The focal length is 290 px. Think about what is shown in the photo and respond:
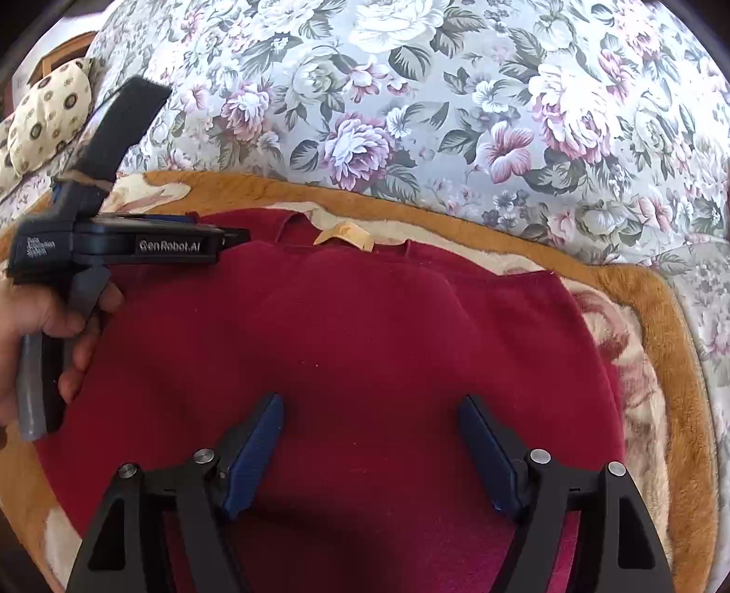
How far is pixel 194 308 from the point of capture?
0.430 feet

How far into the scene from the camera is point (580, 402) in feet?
0.326

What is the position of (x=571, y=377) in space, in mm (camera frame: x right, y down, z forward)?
(96, 35, 105)

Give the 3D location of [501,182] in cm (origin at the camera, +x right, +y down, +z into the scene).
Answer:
(13.7, -11.9, 25.5)

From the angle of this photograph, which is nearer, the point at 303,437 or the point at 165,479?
the point at 165,479

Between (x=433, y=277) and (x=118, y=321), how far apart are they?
0.626 ft

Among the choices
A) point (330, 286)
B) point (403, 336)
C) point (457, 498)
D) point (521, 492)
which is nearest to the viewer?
point (521, 492)

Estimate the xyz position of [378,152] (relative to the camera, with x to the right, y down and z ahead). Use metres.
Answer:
(0.014, -0.151, 0.277)

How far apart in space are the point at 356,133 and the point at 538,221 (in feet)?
0.696

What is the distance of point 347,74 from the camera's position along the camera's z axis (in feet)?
0.812

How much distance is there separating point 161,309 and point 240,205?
18.1cm

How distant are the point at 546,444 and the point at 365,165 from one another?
0.292 meters

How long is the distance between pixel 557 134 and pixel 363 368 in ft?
0.976

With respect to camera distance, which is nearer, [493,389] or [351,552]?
[351,552]

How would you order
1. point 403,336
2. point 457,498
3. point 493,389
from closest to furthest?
point 457,498 → point 493,389 → point 403,336

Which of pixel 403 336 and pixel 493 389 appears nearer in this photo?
pixel 493 389

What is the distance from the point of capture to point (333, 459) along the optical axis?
95mm

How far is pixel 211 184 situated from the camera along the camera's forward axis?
30.7 cm

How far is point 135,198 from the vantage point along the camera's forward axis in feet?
0.940

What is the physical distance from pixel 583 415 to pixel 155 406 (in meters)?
0.191

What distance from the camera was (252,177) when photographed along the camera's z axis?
315 millimetres

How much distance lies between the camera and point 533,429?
0.323 ft

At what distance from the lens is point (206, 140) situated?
0.312m
